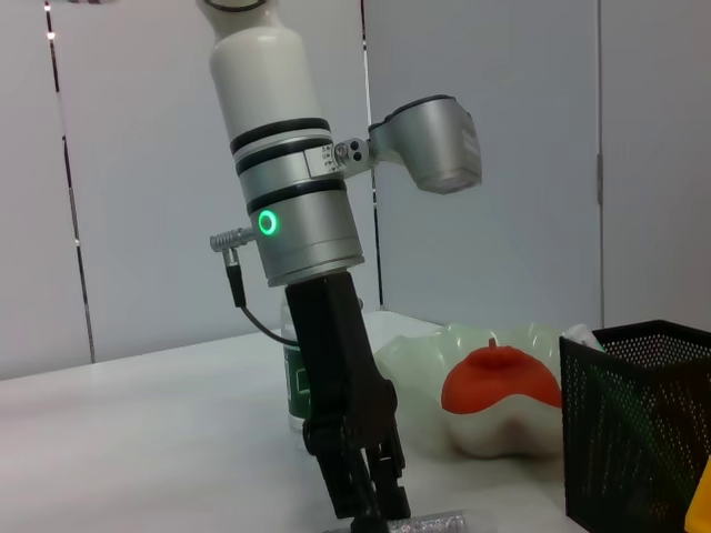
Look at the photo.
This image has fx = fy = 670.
- deeper of the point at (359, 375) and the point at (207, 73): point at (207, 73)
- far object the point at (161, 123) vs the point at (687, 131): point at (161, 123)
- viewer distance to the point at (463, 478) (inches): 18.3
- direct distance the point at (359, 375)–the point at (16, 48) (inches): 25.8
- nearer to lens (the point at (16, 48) / the point at (229, 429)): point at (229, 429)
- measured distance the point at (687, 131) to the point at (229, 429) (inches): 18.2
